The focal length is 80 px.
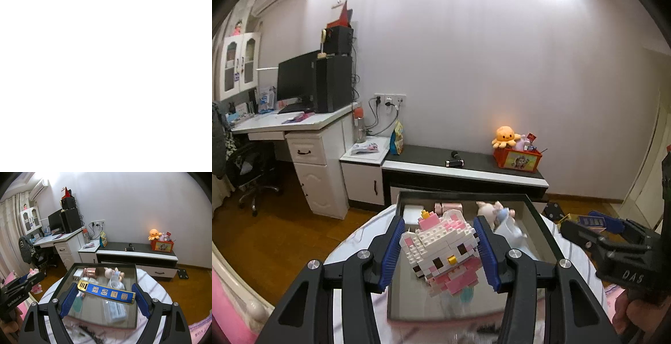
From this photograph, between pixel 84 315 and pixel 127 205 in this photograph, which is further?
pixel 127 205

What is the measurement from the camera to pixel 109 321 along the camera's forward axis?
0.588 feet

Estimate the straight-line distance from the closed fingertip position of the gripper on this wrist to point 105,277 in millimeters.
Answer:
219

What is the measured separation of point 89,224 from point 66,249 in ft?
1.968

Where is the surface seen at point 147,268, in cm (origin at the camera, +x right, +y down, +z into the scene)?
(58.6, 7.2, 100.1)

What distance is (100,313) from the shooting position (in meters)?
0.224

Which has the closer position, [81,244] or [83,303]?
[83,303]

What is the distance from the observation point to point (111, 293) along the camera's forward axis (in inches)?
3.67

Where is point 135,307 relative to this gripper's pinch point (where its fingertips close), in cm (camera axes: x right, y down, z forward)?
(8.8, 9.4, 7.2)

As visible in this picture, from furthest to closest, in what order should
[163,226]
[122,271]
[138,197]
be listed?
[163,226] → [138,197] → [122,271]

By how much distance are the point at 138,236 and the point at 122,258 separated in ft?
1.530

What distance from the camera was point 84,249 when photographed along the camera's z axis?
1245mm

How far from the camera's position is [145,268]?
102.0 centimetres

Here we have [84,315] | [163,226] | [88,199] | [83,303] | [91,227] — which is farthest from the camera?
[91,227]

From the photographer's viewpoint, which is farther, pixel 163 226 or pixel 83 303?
pixel 163 226

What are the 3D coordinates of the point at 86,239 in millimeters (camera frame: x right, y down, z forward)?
(-322, -397, 1366)

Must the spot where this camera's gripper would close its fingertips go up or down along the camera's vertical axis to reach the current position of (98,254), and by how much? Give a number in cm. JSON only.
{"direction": "up", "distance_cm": 15.5}

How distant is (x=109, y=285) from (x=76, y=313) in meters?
0.152

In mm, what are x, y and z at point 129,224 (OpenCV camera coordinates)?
(375, -584, 1097)

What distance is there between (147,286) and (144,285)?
0.037 feet

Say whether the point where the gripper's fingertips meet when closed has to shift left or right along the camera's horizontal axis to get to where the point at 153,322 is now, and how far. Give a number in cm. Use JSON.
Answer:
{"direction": "right", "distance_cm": 3.6}

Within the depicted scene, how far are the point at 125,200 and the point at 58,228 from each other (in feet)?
4.629

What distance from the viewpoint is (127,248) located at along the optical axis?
1.072 metres

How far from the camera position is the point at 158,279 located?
3.453 ft

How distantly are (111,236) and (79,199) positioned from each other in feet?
2.936

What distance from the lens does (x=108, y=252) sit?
1108mm

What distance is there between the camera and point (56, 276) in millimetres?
1477
